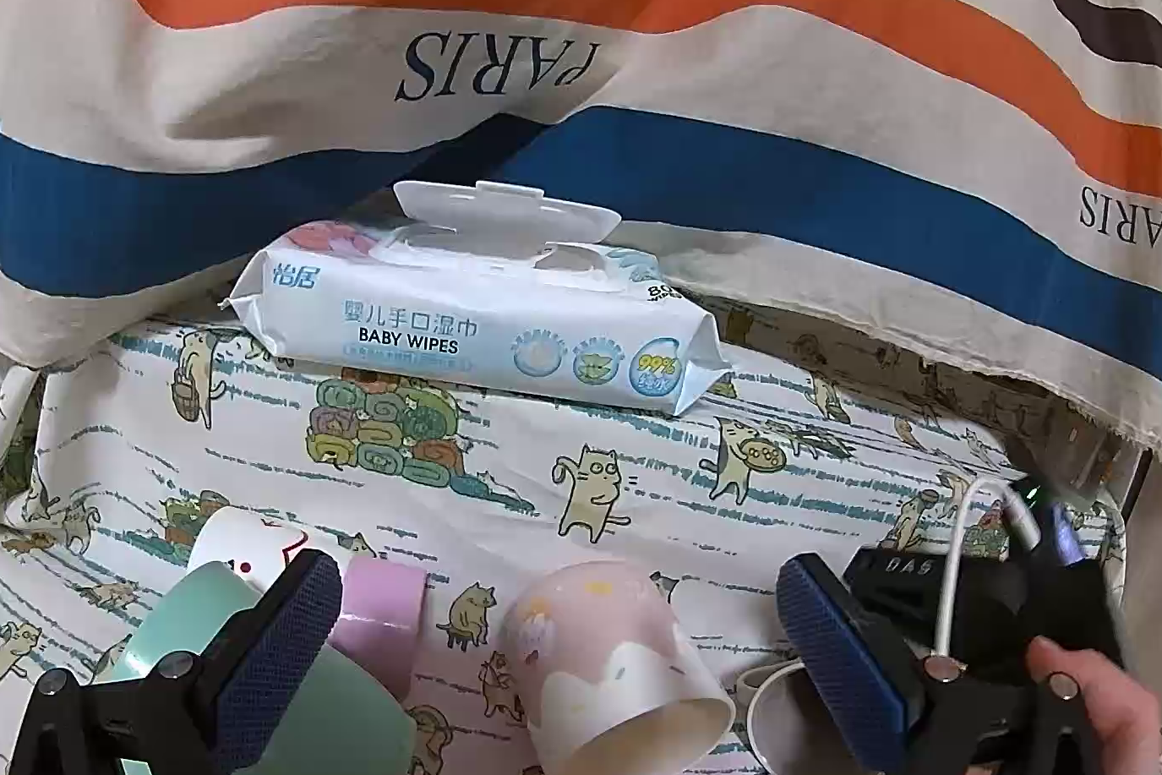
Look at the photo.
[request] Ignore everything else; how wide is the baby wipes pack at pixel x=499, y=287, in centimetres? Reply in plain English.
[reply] The baby wipes pack at pixel x=499, y=287 is roughly 8.5 centimetres across.
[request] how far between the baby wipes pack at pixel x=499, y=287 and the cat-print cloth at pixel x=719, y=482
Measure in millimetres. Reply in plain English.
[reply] Going straight from the baby wipes pack at pixel x=499, y=287 to the cat-print cloth at pixel x=719, y=482 covers 135 millimetres.
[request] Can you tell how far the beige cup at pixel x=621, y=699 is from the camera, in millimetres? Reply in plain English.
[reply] The beige cup at pixel x=621, y=699 sits 163 millimetres from the camera.
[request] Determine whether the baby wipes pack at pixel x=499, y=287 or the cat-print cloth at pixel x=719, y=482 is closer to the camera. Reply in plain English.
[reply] Of the baby wipes pack at pixel x=499, y=287 and the cat-print cloth at pixel x=719, y=482, the one in front from the camera's view is the baby wipes pack.
